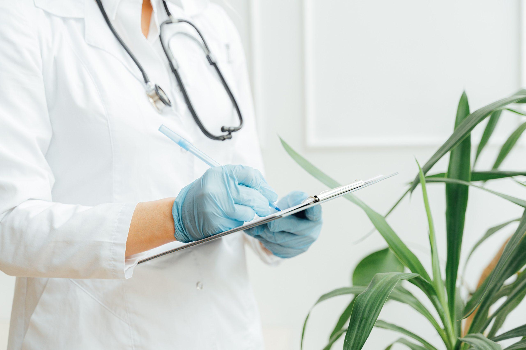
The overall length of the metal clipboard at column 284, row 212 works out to 26.1 cm.
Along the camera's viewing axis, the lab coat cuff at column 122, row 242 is 54.8 cm out.
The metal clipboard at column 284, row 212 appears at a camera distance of 50.2 cm.
